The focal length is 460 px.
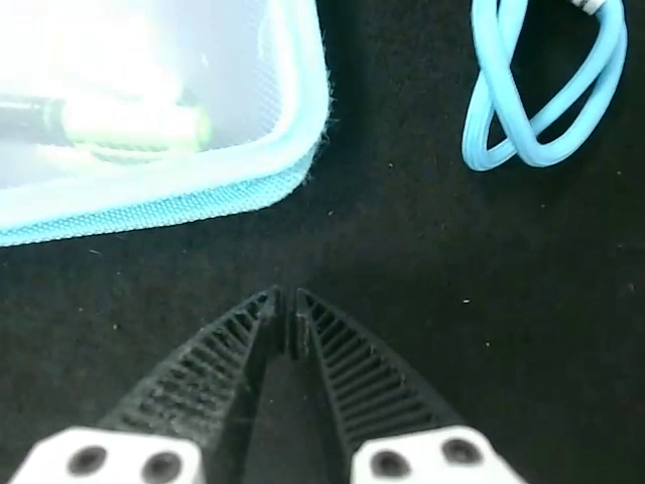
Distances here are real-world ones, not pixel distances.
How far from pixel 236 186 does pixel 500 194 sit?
8.1 cm

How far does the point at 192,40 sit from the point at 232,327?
0.303ft

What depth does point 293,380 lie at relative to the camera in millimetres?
137

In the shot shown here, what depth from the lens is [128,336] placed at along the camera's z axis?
0.14m

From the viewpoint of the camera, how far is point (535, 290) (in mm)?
141

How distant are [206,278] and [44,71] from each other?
0.08m

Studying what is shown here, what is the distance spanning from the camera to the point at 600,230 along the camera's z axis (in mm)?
142

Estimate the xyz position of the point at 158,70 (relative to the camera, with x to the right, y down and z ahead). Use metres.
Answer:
(-0.050, -0.053, 0.145)

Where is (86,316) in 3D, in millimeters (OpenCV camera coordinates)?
(-72, 25, 144)

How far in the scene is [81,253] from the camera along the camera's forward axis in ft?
0.48

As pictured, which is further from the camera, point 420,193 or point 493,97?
point 420,193

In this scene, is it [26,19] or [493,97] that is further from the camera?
[26,19]

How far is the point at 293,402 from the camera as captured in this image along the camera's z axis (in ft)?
0.45

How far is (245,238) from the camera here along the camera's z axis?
5.68 inches

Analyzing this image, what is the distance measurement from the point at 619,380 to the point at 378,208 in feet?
0.29

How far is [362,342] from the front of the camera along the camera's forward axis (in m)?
0.11

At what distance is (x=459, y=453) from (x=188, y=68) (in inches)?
5.10

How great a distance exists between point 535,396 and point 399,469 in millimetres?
83

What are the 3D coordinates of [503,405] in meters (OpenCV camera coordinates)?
(0.057, 0.052, 0.140)

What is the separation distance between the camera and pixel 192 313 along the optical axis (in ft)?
0.47

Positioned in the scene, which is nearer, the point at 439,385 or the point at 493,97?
the point at 493,97
